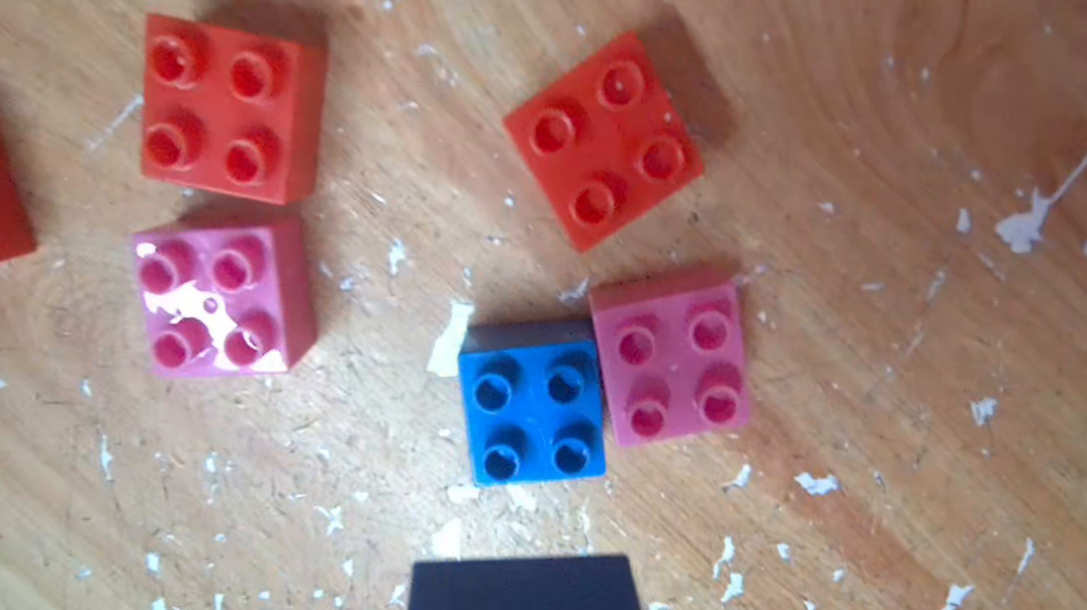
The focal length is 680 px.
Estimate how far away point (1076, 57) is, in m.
0.152
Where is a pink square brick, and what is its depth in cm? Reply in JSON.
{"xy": [666, 325], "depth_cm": 15.0}
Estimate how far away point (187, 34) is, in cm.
13.7
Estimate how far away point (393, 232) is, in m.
0.166
